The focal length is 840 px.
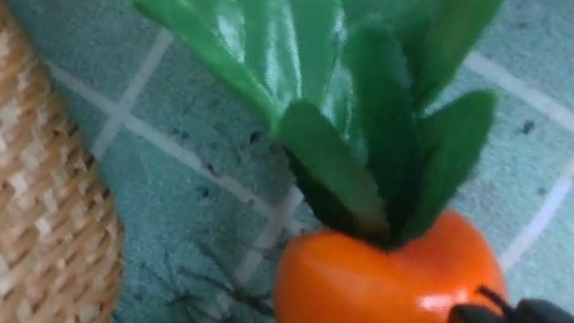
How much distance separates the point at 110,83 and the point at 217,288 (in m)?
0.05

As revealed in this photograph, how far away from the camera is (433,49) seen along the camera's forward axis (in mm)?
143

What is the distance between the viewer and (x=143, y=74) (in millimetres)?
165

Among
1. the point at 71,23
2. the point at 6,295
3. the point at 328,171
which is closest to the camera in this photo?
the point at 6,295

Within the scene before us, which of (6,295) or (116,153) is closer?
(6,295)

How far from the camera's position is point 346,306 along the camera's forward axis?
0.424 feet

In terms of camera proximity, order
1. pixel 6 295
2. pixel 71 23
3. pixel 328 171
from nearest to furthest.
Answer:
pixel 6 295, pixel 328 171, pixel 71 23

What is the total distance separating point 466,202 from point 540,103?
0.02 m

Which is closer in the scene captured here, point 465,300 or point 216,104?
point 465,300

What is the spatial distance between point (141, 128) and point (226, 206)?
2.3cm

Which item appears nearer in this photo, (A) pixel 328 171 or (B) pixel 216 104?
(A) pixel 328 171

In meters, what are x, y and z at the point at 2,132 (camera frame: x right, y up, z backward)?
(-0.045, 0.005, -0.130)

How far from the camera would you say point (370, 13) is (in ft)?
0.48

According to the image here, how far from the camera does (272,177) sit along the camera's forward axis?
0.17m

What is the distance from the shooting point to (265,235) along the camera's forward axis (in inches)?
6.72

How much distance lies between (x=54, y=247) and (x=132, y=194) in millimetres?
41

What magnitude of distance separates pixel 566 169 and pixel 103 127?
0.292ft

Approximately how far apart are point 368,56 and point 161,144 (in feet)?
0.16

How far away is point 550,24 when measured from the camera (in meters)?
0.16

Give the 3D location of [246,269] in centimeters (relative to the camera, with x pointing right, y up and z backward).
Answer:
(-0.8, -2.2, -17.2)

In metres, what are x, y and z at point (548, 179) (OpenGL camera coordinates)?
(0.049, -0.003, -0.167)

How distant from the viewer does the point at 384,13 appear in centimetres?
14.6

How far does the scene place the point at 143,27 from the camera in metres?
0.16
